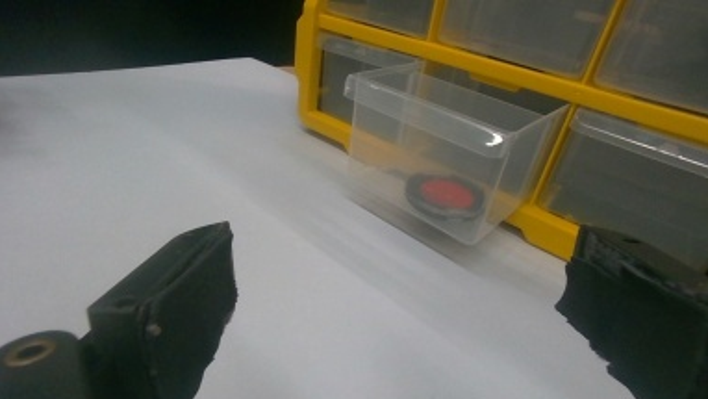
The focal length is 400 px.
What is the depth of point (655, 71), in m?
0.240
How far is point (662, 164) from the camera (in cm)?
25.0
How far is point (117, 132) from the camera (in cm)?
38.3
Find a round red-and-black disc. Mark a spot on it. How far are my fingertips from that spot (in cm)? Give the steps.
Where the fingertips would meet: at (390, 245), depth ≈ 11.2 cm
Round red-and-black disc: at (442, 195), depth ≈ 26.4 cm
Ahead = object depth − fingertip depth = 26.4 − 11.2 = 15.2 cm
Right of the fingertips ≈ 4.5 cm
Down from the fingertips ≈ -2.4 cm
Total distance = √(ahead² + right² + down²) = √(15.2² + 4.5² + (-2.4)²) = 16.0 cm
